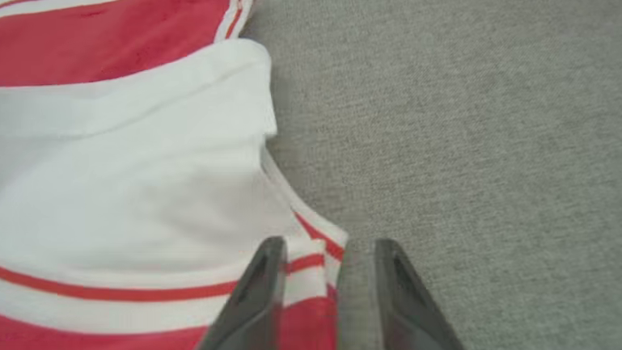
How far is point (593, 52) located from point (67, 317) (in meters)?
0.20

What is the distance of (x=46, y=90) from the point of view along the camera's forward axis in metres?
0.18

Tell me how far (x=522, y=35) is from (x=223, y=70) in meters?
0.12

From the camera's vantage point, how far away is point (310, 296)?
4.37 inches

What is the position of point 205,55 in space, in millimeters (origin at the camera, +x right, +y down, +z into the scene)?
(-45, -51, 178)

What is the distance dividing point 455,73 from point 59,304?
160 mm

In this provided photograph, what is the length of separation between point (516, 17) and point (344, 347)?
0.15 metres

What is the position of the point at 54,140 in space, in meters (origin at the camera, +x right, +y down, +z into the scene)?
(-0.107, -0.014, 0.168)

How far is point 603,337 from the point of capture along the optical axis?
9.1 cm

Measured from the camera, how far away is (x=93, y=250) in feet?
0.43

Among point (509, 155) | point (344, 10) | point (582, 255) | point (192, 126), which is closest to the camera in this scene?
point (582, 255)

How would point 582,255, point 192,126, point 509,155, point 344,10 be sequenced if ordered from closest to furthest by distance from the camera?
point 582,255 → point 509,155 → point 192,126 → point 344,10

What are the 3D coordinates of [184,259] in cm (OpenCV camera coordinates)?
(-4.0, 2.7, 12.5)

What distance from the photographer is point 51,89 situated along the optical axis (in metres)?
0.18

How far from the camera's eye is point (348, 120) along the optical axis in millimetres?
149

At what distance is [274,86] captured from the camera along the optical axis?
16.9 cm

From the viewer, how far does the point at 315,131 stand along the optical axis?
14.9 cm

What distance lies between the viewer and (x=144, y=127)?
0.17m

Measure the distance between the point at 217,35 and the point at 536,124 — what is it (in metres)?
0.14

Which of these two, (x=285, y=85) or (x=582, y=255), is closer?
(x=582, y=255)

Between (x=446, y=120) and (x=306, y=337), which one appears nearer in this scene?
(x=306, y=337)

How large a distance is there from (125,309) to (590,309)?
0.13 meters

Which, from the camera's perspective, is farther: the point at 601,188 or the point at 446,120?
the point at 446,120
